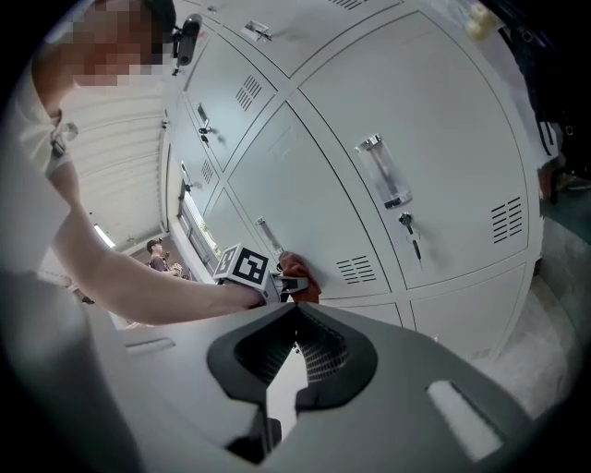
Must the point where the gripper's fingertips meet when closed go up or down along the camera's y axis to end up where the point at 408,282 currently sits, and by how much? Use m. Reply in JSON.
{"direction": "down", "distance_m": 0.033}

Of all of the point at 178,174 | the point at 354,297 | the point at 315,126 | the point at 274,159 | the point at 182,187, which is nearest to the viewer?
the point at 315,126

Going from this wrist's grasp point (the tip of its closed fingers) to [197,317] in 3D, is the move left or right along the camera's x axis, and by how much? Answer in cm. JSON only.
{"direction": "left", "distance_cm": 13.8}

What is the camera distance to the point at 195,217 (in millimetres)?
2749

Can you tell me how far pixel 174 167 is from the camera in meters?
1.853

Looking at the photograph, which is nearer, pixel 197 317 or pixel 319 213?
pixel 197 317

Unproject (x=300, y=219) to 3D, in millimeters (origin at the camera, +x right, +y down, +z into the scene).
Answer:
(7, -32, 279)

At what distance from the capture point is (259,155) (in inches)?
10.38

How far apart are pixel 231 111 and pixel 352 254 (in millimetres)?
421

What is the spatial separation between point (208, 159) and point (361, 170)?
1.443 feet

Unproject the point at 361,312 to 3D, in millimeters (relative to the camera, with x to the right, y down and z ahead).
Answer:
(158, 190, 299)

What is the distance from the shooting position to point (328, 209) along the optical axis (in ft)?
0.782

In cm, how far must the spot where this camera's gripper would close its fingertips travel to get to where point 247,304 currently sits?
14.5

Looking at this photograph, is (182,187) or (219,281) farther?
(182,187)

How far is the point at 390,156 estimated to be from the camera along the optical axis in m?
0.155

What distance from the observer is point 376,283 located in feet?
0.809

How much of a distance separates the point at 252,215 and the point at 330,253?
21.8cm

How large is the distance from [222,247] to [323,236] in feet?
1.517

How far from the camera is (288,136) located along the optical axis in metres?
0.216

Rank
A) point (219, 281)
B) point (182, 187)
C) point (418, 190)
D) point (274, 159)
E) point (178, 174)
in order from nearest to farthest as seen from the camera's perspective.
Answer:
point (418, 190), point (219, 281), point (274, 159), point (178, 174), point (182, 187)

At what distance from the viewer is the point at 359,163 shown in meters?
0.180

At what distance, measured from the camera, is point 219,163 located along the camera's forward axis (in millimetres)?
343

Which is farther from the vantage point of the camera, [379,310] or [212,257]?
[212,257]

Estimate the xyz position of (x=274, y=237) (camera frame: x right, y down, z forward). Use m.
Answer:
(-0.056, 0.007, 0.344)

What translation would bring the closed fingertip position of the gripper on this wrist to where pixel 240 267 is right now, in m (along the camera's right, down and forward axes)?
(-0.087, 0.000, 0.112)

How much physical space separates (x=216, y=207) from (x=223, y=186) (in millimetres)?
106

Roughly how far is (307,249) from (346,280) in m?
0.107
